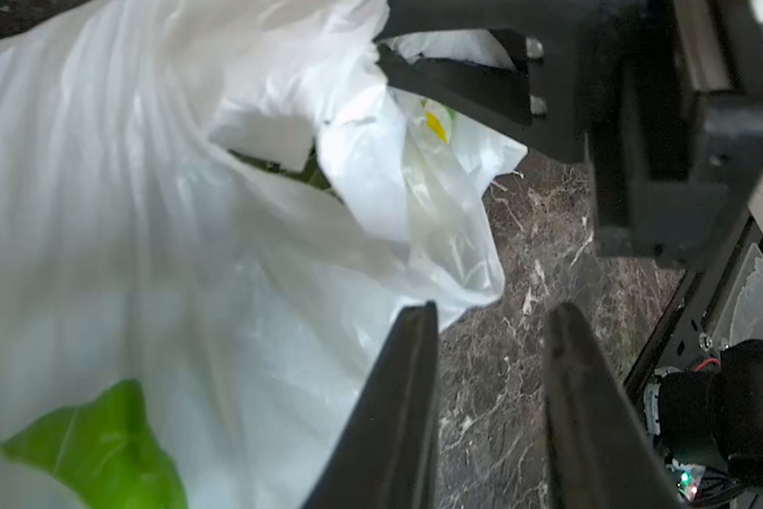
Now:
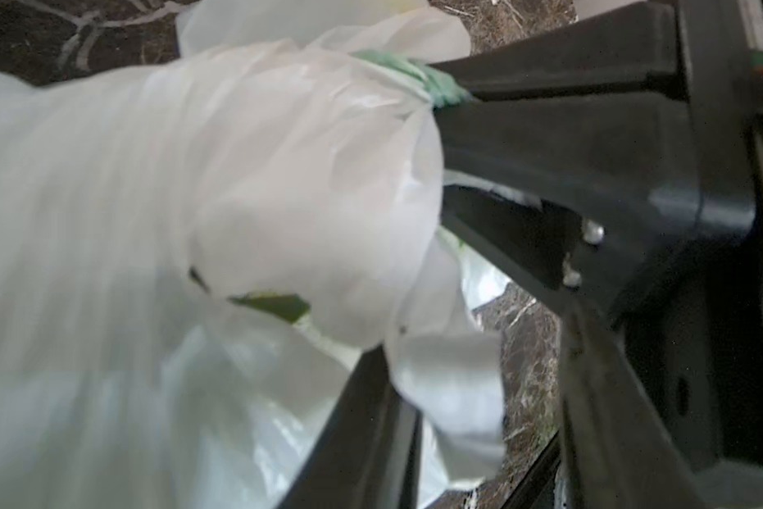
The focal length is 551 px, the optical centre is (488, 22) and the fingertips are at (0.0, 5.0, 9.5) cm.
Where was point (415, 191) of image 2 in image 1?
[344, 26]
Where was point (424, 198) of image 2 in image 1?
[354, 31]
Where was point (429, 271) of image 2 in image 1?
[357, 78]
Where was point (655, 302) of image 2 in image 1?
[611, 106]
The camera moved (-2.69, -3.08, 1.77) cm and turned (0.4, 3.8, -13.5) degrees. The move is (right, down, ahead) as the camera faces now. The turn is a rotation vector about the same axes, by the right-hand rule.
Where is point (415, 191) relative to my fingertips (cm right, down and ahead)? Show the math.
In image 1: (344, 26)
Lens distortion: small
With the camera's turn undone = (344, 26) rotated by (-0.4, -3.8, 13.5) degrees = (307, -9)
Disparity in y = -9 - 191 = -200 px
Pixels from centre = -9 - 22 = -31 px
Depth = (focal length * move down - pixels from centre * move ahead) / disparity = (551 * (-3.08) - (-31) * 1.77) / (-200) = (-1697.08 - (-54.87)) / (-200) = -1642.21 / (-200) = 8.2 cm
Right of the camera = (x - centre x) * depth / focal length = (415 - 488) * 8.2 / 551 = -1.1 cm
Down from the camera = (y - centre y) * depth / focal length = (191 - 22) * 8.2 / 551 = 2.5 cm
Offset = (right, down, depth) - fingertips = (-1.1, 2.5, 8.2) - (0.0, 5.0, 9.5) = (-1.1, -2.5, -1.3) cm
Between the fingers? no
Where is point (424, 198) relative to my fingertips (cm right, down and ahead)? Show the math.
In image 1: (354, 31)
Lens distortion: small
With the camera's turn undone = (354, 31) rotated by (-0.4, -3.8, 13.5) degrees = (316, -1)
Disparity in y = -1 - 198 = -199 px
Pixels from centre = -1 - 22 = -23 px
Depth = (focal length * move down - pixels from centre * move ahead) / disparity = (551 * (-3.08) - (-23) * 1.77) / (-199) = (-1697.08 - (-40.71)) / (-199) = -1656.37 / (-199) = 8.3 cm
Right of the camera ≈ -1.0 cm
Down from the camera ≈ 2.5 cm
Offset = (right, down, depth) - fingertips = (-1.0, 2.5, 8.3) - (0.0, 5.0, 9.5) = (-1.0, -2.5, -1.2) cm
Between the fingers? no
